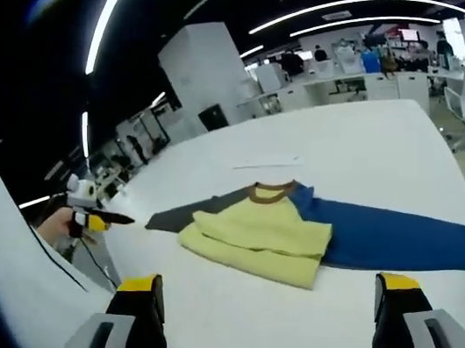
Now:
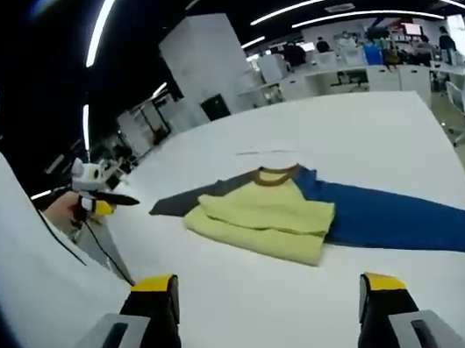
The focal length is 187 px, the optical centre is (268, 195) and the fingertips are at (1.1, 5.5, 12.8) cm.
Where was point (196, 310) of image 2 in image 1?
[189, 330]
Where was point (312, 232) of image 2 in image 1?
[308, 255]
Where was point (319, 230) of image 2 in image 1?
[315, 252]
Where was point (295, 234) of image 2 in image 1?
[290, 256]
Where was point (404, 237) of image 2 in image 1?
[403, 257]
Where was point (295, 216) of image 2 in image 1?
[290, 236]
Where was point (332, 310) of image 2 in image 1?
[328, 333]
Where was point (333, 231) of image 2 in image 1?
[330, 253]
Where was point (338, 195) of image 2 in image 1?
[335, 214]
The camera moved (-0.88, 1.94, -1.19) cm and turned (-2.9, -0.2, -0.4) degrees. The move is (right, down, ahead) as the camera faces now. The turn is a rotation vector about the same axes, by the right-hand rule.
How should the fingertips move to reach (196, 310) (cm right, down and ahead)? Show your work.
In image 1: (189, 330)
Lens distortion: too large to triangulate
Depth by eye ≈ 26.7 cm
Right of the camera ≈ -12.8 cm
Down from the camera ≈ 20.5 cm
Offset = (right, down, depth) - fingertips = (-12.8, 20.5, 26.7) - (1.1, 5.5, 12.8) = (-13.9, 15.0, 13.9) cm
Is that point where the fingertips would close? no
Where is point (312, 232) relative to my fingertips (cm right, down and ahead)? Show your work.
In image 1: (308, 255)
Lens distortion: too large to triangulate
Depth by eye ≈ 29.4 cm
Right of the camera ≈ 7.2 cm
Down from the camera ≈ 6.0 cm
Offset = (right, down, depth) - fingertips = (7.2, 6.0, 29.4) - (1.1, 5.5, 12.8) = (6.1, 0.5, 16.6) cm
Is that point where the fingertips would close? no
